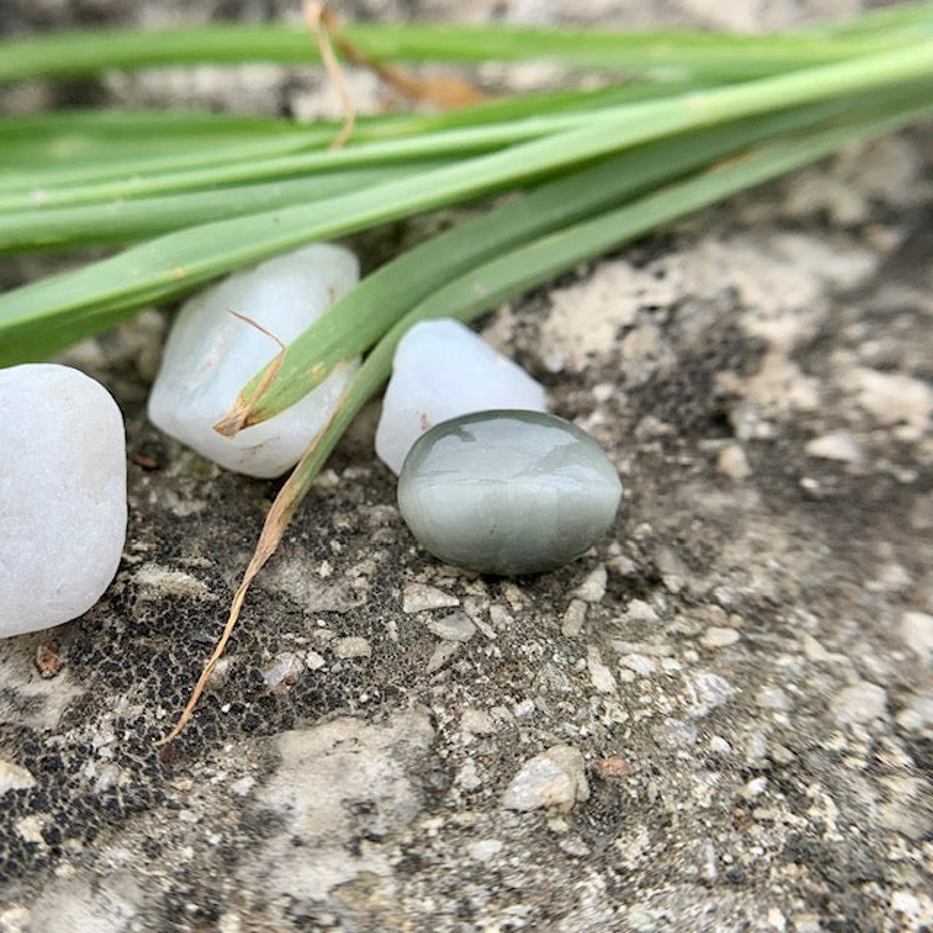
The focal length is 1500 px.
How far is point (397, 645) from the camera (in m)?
0.086
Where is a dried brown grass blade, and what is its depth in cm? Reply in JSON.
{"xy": [252, 569], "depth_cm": 8.5}
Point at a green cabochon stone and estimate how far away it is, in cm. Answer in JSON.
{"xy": [509, 492], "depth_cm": 8.5}
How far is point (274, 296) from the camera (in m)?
0.095
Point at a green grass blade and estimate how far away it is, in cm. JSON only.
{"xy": [499, 236], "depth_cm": 10.1}
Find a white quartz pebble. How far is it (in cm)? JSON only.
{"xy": [245, 352], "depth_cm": 9.2}
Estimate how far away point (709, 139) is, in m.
0.106
